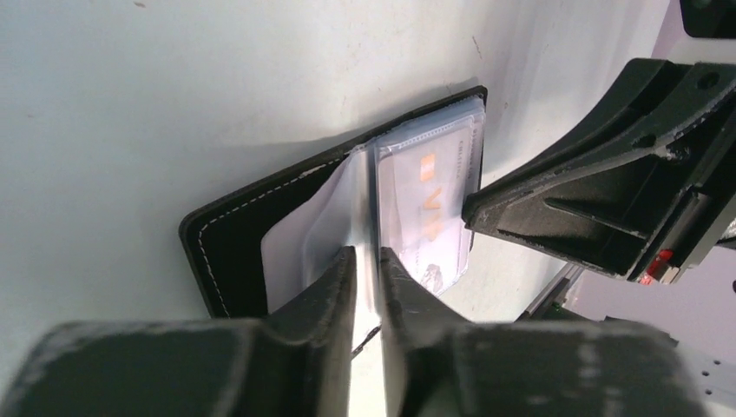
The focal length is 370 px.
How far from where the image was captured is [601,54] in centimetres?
35.9

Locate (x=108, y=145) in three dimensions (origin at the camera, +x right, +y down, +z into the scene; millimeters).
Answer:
(-57, -14, 81)

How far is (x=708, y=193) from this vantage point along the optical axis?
0.551 feet

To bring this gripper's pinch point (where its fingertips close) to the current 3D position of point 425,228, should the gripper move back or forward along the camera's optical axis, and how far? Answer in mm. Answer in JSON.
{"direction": "forward", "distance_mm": 21}

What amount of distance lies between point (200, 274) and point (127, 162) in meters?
0.035

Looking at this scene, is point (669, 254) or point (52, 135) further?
point (669, 254)

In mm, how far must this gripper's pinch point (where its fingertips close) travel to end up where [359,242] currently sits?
7

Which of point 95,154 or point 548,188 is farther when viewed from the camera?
point 548,188

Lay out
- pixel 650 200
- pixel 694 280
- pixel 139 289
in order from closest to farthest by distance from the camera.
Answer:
pixel 139 289, pixel 650 200, pixel 694 280

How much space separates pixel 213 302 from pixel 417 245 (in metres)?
0.093

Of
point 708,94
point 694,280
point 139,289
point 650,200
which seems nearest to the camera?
point 139,289

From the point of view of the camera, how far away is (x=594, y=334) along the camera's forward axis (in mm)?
33

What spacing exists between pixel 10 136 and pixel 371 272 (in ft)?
0.409

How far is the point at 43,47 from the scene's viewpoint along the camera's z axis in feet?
0.224

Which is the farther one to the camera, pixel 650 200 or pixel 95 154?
pixel 650 200

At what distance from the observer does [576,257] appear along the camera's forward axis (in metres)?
0.183

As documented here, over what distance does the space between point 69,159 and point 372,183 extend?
9.4 cm

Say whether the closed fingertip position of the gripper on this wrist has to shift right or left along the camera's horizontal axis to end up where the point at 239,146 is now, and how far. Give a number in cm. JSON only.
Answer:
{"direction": "left", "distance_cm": 3.5}

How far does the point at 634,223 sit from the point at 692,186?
2.7 centimetres

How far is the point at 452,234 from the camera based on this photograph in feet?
0.620

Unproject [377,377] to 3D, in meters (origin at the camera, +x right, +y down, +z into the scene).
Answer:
(0.004, 0.096, 0.214)

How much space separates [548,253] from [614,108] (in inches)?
3.13

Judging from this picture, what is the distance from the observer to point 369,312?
17.4 centimetres

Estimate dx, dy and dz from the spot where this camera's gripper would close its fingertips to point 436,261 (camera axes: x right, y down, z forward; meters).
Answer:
(0.035, 0.008, 0.037)

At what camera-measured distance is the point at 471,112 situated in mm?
170

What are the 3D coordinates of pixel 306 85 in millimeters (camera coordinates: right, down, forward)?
(-19, -38, 115)

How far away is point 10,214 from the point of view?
0.236ft
